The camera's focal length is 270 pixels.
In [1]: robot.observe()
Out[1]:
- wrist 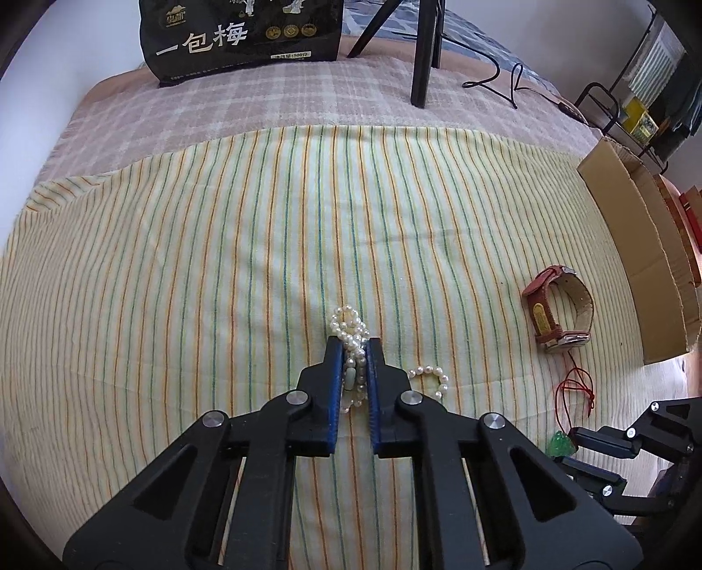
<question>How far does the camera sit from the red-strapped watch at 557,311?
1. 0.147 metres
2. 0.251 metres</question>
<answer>1. 0.147 metres</answer>
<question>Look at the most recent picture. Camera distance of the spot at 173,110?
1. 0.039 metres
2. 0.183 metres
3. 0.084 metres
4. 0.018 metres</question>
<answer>2. 0.183 metres</answer>
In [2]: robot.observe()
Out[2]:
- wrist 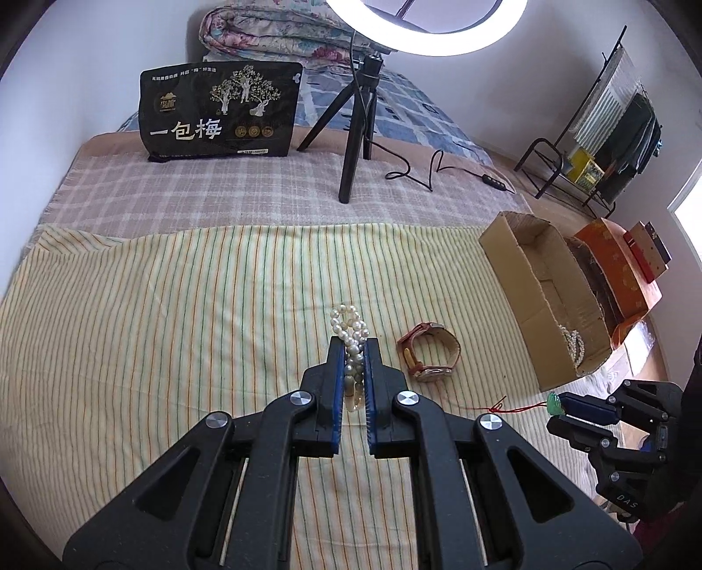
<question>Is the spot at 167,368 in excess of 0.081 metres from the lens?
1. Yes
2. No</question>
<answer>1. Yes</answer>
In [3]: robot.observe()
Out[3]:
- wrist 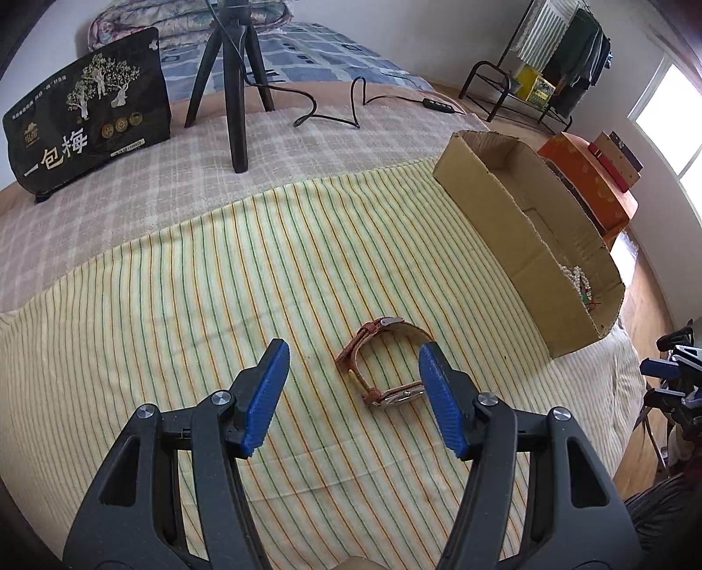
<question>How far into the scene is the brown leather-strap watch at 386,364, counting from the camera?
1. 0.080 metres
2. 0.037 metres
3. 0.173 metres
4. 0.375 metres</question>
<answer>3. 0.173 metres</answer>
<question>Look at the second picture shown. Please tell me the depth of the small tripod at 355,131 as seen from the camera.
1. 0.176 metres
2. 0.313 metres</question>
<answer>2. 0.313 metres</answer>
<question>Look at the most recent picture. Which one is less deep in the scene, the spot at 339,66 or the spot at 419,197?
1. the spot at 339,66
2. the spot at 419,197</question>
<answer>2. the spot at 419,197</answer>
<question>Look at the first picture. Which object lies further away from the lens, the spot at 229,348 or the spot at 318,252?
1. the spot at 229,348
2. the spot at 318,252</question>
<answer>2. the spot at 318,252</answer>
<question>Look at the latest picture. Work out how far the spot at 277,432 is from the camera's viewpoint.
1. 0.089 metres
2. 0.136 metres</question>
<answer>2. 0.136 metres</answer>
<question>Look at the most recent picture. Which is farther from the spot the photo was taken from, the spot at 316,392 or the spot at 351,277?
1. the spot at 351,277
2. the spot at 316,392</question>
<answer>1. the spot at 351,277</answer>
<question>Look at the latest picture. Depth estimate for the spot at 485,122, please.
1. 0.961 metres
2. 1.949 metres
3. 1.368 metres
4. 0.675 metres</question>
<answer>3. 1.368 metres</answer>
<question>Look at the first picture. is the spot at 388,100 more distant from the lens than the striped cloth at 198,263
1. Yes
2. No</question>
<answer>1. Yes</answer>
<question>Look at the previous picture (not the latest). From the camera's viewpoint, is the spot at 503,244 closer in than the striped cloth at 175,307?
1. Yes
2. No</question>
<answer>2. No</answer>
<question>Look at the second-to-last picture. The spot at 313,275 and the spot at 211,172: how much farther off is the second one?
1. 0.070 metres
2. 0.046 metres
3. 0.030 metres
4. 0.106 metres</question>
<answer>2. 0.046 metres</answer>
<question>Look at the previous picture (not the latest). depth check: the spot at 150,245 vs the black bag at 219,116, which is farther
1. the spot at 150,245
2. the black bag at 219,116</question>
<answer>2. the black bag at 219,116</answer>
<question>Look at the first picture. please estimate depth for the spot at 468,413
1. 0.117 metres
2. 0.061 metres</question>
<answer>1. 0.117 metres</answer>
